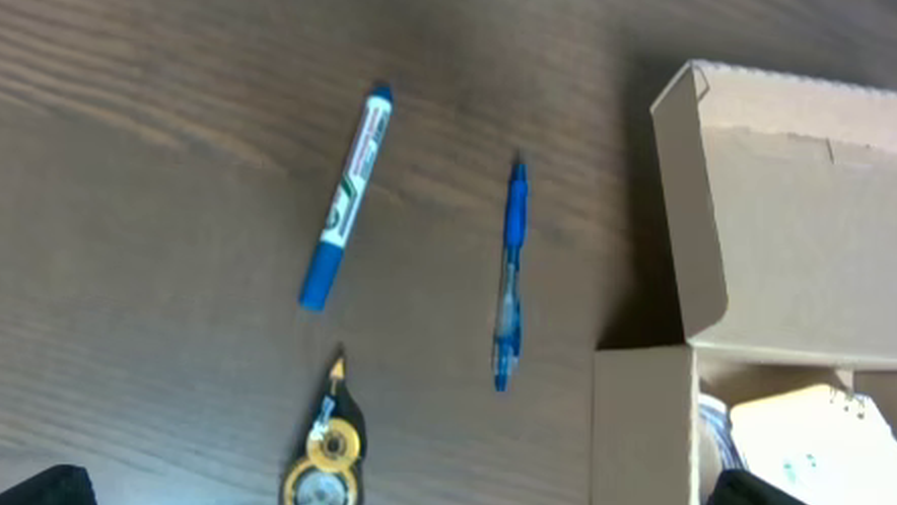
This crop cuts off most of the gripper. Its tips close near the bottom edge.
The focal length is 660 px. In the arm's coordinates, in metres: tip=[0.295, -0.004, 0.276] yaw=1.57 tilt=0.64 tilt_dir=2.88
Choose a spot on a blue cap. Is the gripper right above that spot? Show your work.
Blue cap: pixel (323, 262)
Going straight down, the gripper lands at: (295, 409)
Gap right in the picture: about 0.013 m
Gap up in the picture: about 0.083 m
Picture right, in the arm's axes = (cos(yaw), sin(yaw)) = (cos(1.57), sin(1.57)) = (0.001, 1.000)
Picture up, in the arm's axes = (-sin(yaw), cos(yaw)) = (-1.000, 0.001)
Move = gap right * picture right + gap up * picture up = 0.013 * (0.001, 1.000) + 0.083 * (-1.000, 0.001) = (-0.083, 0.013) m
Goal = tip + move = (0.295, -0.004) + (-0.083, 0.013) = (0.212, 0.009) m
Distance to move = sqrt((-0.083)^2 + 0.013^2) = 0.084 m
Lined up (within 0.02 m)? 0.084 >= 0.02, so no
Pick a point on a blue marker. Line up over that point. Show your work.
Blue marker: pixel (346, 199)
Going straight down, the gripper lands at: (295, 409)
Gap right in the picture: about 0.025 m
Gap up in the picture: about 0.120 m
Picture right, in the arm's axes = (cos(yaw), sin(yaw)) = (cos(1.57), sin(1.57)) = (0.001, 1.000)
Picture up, in the arm's axes = (-sin(yaw), cos(yaw)) = (-1.000, 0.001)
Move = gap right * picture right + gap up * picture up = 0.025 * (0.001, 1.000) + 0.120 * (-1.000, 0.001) = (-0.120, 0.025) m
Goal = tip + move = (0.295, -0.004) + (-0.120, 0.025) = (0.175, 0.021) m
Distance to move = sqrt((-0.120)^2 + 0.025^2) = 0.123 m
Lined up to begin with (within 0.02 m)? 0.123 >= 0.02, so no
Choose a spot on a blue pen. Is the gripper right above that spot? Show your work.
Blue pen: pixel (518, 189)
Going straight down, the gripper lands at: (295, 409)
Gap right in the picture: about 0.133 m
Gap up in the picture: about 0.134 m
Picture right, in the arm's axes = (cos(yaw), sin(yaw)) = (cos(1.57), sin(1.57)) = (0.001, 1.000)
Picture up, in the arm's axes = (-sin(yaw), cos(yaw)) = (-1.000, 0.001)
Move = gap right * picture right + gap up * picture up = 0.133 * (0.001, 1.000) + 0.134 * (-1.000, 0.001) = (-0.134, 0.133) m
Goal = tip + move = (0.295, -0.004) + (-0.134, 0.133) = (0.161, 0.129) m
Distance to move = sqrt((-0.134)^2 + 0.133^2) = 0.189 m
Lined up (within 0.02 m)? 0.189 >= 0.02, so no
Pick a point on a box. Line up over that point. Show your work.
Box: pixel (851, 191)
Going straight down, the gripper lands at: (295, 409)
Gap right in the picture: about 0.290 m
Gap up in the picture: about 0.119 m
Picture right, in the arm's axes = (cos(yaw), sin(yaw)) = (cos(1.57), sin(1.57)) = (0.001, 1.000)
Picture up, in the arm's axes = (-sin(yaw), cos(yaw)) = (-1.000, 0.001)
Move = gap right * picture right + gap up * picture up = 0.290 * (0.001, 1.000) + 0.119 * (-1.000, 0.001) = (-0.119, 0.290) m
Goal = tip + move = (0.295, -0.004) + (-0.119, 0.290) = (0.176, 0.286) m
Distance to move = sqrt((-0.119)^2 + 0.290^2) = 0.313 m
Lined up to begin with (within 0.02 m)? 0.313 >= 0.02, so no
